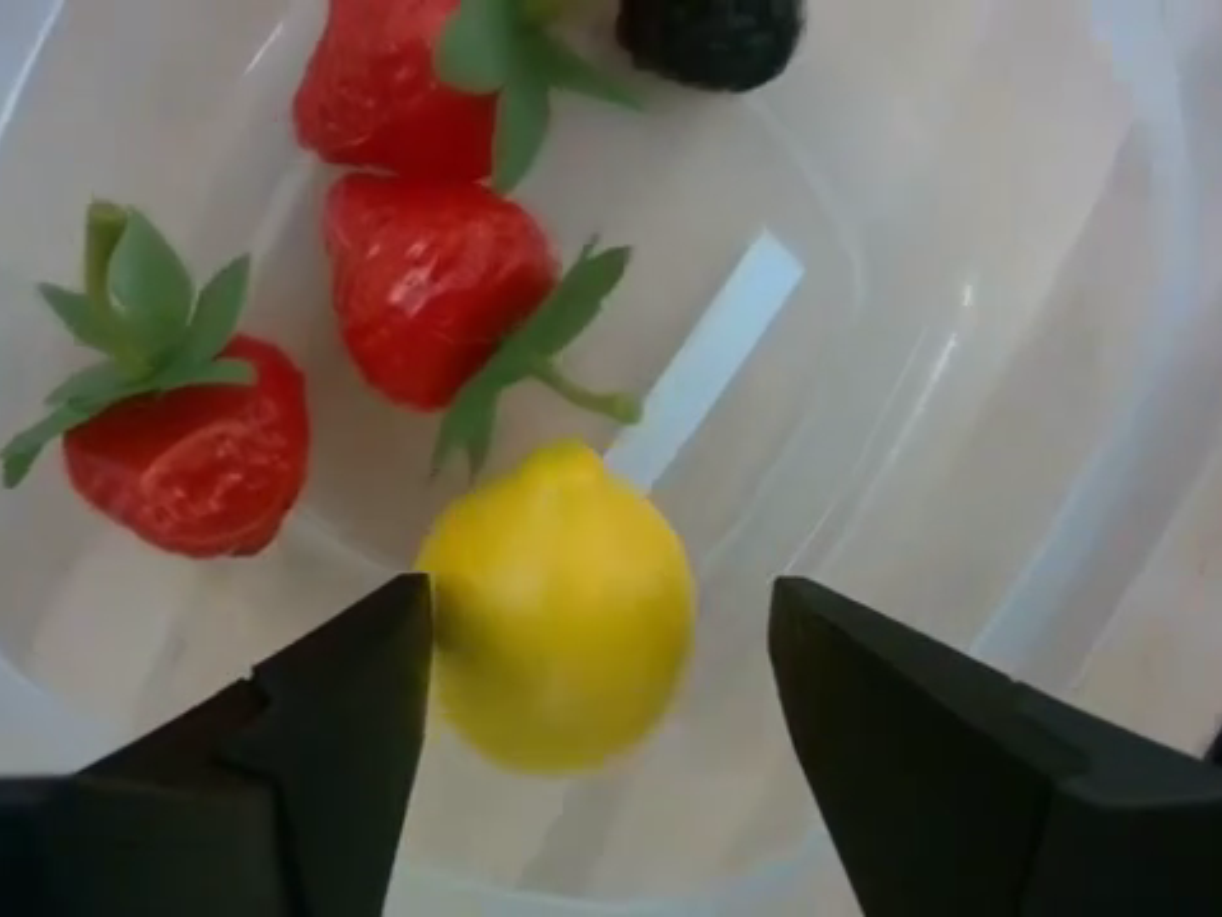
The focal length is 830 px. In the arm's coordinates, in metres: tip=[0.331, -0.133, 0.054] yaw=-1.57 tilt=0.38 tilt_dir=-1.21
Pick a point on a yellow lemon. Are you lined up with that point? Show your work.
Yellow lemon: pixel (556, 607)
Going straight down, the gripper lands at: (605, 611)
Gap right in the picture: about -0.007 m
Gap up in the picture: about 0.001 m
Picture right, in the arm's axes = (cos(yaw), sin(yaw)) = (cos(-1.57), sin(-1.57)) = (0.001, -1.000)
Picture up, in the arm's axes = (-sin(yaw), cos(yaw)) = (1.000, 0.001)
Move = gap right * picture right + gap up * picture up = -0.007 * (0.001, -1.000) + 0.001 * (1.000, 0.001) = (0.001, 0.007) m
New position = tip + move = (0.331, -0.133) + (0.001, 0.007) = (0.332, -0.126) m
Distance to move = sqrt(0.001^2 + 0.007^2) = 0.007 m
Lined up (within 0.02 m)? 0.007 < 0.02, so yes
